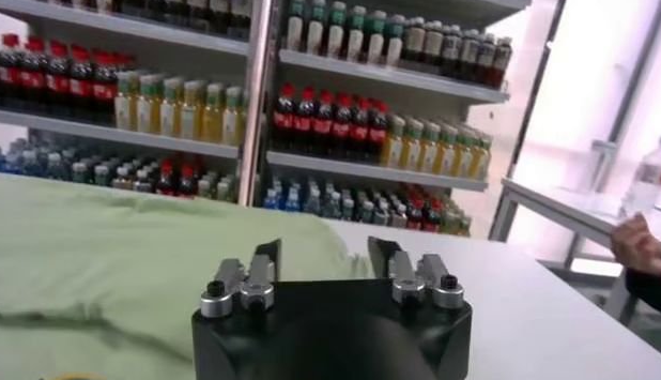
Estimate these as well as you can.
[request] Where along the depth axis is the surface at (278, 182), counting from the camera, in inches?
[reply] 57.6 in
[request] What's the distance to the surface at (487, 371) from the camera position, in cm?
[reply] 27.7 cm
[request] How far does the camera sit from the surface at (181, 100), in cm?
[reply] 126.5 cm
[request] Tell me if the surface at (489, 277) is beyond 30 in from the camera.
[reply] no
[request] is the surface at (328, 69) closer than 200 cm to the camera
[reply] yes
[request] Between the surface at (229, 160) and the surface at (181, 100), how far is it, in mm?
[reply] 314 mm
